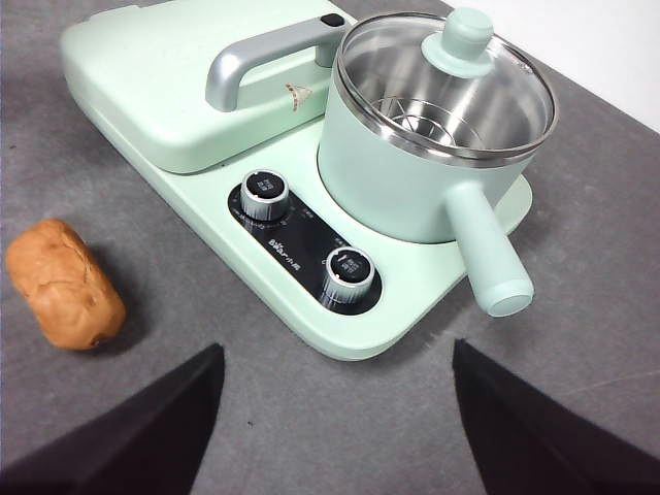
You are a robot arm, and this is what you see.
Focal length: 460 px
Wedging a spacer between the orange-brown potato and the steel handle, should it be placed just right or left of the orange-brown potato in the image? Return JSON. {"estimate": "right"}
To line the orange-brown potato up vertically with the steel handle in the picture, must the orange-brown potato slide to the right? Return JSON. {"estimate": "yes"}
